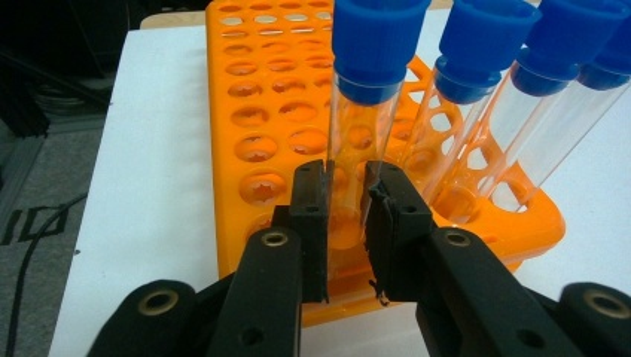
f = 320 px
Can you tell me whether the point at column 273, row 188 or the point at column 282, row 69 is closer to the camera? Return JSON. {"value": "point at column 273, row 188"}
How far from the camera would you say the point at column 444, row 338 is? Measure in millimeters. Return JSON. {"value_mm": 66}
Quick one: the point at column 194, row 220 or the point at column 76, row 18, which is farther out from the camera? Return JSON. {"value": "point at column 76, row 18"}
